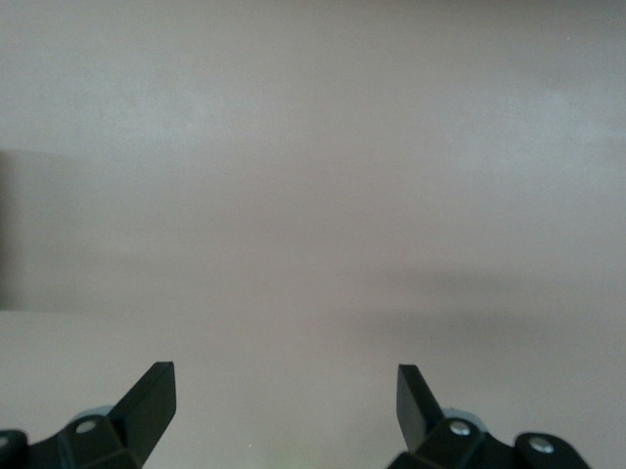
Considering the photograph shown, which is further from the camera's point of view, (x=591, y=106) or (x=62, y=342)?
(x=62, y=342)

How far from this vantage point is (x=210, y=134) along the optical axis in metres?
0.560

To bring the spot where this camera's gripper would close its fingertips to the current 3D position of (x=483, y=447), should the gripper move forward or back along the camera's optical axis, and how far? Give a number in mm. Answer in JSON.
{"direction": "back", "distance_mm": 64}

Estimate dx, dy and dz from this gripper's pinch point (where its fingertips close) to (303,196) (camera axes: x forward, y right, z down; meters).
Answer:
(0.411, -0.007, -0.119)

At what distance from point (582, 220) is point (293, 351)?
1.636 ft

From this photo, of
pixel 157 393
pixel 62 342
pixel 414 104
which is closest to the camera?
pixel 157 393

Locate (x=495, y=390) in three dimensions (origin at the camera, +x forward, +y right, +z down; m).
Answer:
(0.626, 0.300, 0.258)

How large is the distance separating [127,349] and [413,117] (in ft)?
1.898

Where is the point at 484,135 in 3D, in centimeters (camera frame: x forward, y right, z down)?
(56.2, 25.3, -15.1)

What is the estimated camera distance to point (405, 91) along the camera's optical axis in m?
0.552

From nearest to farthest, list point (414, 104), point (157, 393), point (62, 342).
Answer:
point (157, 393) < point (414, 104) < point (62, 342)

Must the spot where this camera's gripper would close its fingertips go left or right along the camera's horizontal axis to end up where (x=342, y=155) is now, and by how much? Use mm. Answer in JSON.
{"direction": "right", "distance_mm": 52}

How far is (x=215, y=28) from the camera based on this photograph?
53.7cm

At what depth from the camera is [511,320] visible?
608 mm

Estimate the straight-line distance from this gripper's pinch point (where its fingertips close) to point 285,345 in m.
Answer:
0.465

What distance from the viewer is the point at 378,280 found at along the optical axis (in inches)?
23.46

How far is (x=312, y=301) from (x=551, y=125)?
0.449 meters

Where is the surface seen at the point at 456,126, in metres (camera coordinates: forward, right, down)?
(0.560, 0.209, -0.163)

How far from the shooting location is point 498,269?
59.5cm

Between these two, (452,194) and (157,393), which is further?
(452,194)

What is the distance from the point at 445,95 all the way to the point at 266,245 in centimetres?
34.9

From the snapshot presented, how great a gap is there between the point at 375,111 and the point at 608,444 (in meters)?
0.685

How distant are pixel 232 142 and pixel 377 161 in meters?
0.218

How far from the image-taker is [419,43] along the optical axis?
1.777 ft

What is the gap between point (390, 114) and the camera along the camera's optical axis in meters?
0.557

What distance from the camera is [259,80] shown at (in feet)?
1.799

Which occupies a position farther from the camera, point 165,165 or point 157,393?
point 165,165
